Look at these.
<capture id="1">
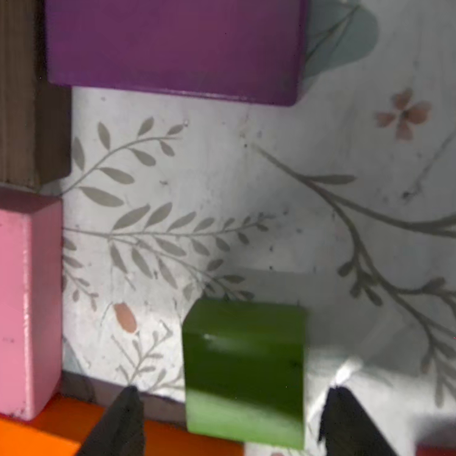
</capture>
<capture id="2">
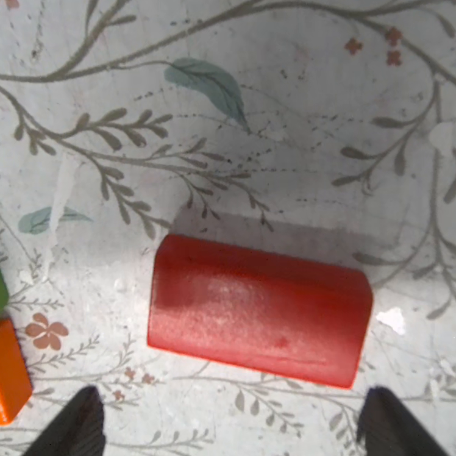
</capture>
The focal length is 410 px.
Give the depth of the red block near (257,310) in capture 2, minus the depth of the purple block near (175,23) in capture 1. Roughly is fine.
24 millimeters
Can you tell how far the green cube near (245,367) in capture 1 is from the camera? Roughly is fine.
Approximately 99 millimeters
